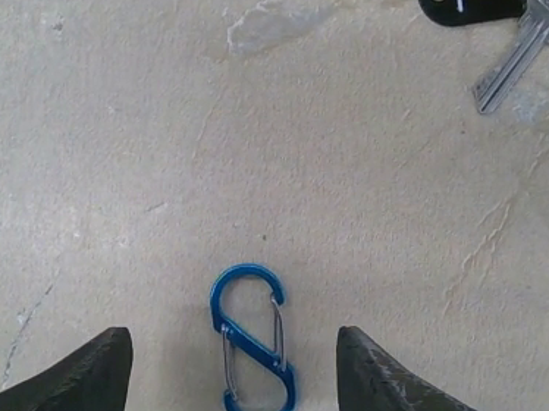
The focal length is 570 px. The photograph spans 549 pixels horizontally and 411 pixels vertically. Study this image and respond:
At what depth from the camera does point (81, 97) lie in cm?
17.5

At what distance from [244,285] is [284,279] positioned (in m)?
0.01

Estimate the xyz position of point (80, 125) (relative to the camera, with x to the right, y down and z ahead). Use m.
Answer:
(-0.060, -0.024, 0.175)

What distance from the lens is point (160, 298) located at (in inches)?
6.88

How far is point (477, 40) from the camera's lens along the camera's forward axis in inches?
6.98

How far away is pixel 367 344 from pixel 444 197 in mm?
67

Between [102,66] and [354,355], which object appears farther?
[102,66]

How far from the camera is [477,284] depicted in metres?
0.18

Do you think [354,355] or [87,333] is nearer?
[354,355]

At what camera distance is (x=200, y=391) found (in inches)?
6.87

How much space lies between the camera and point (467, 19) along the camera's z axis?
17.6cm

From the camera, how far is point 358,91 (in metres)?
0.18

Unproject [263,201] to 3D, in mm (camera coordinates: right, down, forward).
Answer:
(-3, -1, 176)

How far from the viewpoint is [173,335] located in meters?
0.17

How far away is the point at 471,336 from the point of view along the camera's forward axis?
0.18 meters

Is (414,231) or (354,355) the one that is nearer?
(354,355)

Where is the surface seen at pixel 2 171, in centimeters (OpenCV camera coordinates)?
(-8.4, -1.1, 17.5)

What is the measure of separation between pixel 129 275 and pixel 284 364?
5.5cm

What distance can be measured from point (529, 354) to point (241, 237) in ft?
0.32

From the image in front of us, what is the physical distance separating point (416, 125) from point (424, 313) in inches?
2.27

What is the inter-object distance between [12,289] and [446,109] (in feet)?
0.47
